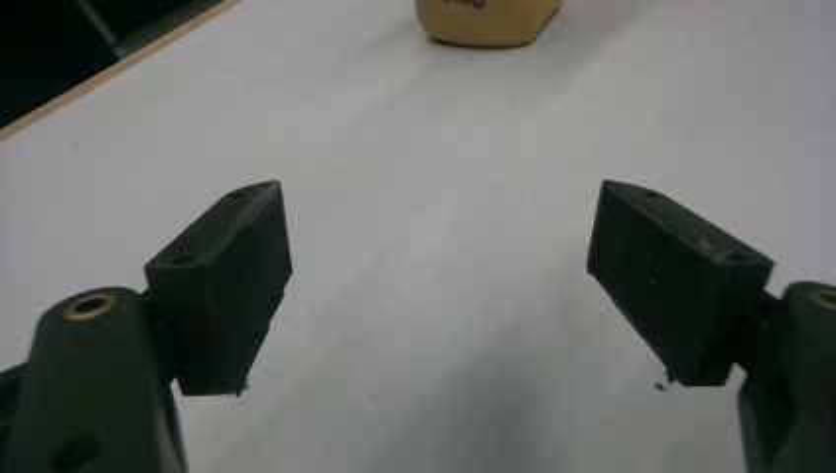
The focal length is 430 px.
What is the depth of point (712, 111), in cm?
17.3
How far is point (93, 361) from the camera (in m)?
0.058
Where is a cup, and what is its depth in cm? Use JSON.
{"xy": [487, 22], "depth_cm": 23.0}
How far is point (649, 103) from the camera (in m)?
0.184
